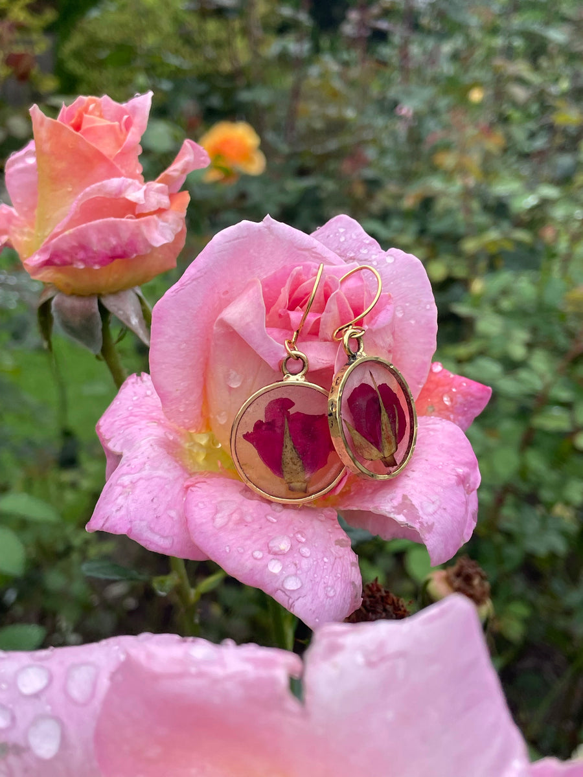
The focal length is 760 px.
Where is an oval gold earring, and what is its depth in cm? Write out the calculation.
Pixel: (287, 434)
Opposite edges: (282, 502), (322, 264)
Apparent span = √((322 - 282)² + (502 - 264)²) = 241 px
True span ≈ 4.6 cm
Distance from the camera = focal length × true span / apparent span = 760 × 4.6 / 241 = 14.5 cm
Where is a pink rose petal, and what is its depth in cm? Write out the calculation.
Pixel: (205, 307)
Opposite edges: (158, 392), (276, 221)
Apparent span = √((276 - 158)² + (392 - 221)²) = 208 px
True span ≈ 3.8 cm
Distance from the camera = focal length × true span / apparent span = 760 × 3.8 / 208 = 13.9 cm
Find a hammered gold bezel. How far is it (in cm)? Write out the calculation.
Pixel: (233, 443)
Opposite edges: (269, 384), (284, 504)
Apparent span = √((284 - 269)² + (504 - 384)²) = 121 px
True span ≈ 2.3 cm
Distance from the camera = focal length × true span / apparent span = 760 × 2.3 / 121 = 14.4 cm
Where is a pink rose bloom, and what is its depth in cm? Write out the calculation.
Pixel: (246, 359)
Opposite edges: (240, 579), (339, 216)
Apparent span = √((339 - 240)² + (579 - 216)²) = 376 px
True span ≈ 6.9 cm
Distance from the camera = focal length × true span / apparent span = 760 × 6.9 / 376 = 13.9 cm
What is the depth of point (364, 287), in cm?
14.4
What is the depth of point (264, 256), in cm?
13.9
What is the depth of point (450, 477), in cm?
13.3
